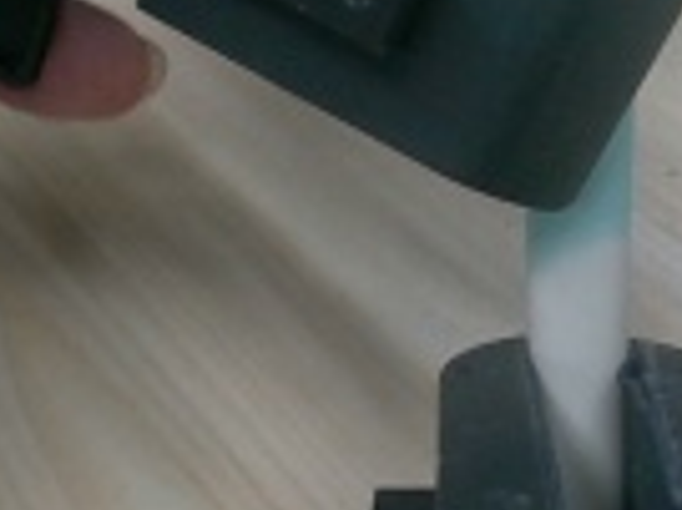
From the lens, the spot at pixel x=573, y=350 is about nine centimetres away.
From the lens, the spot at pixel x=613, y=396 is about nine centimetres away.
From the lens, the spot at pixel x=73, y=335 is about seventeen centimetres away.
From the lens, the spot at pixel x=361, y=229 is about seventeen centimetres away.
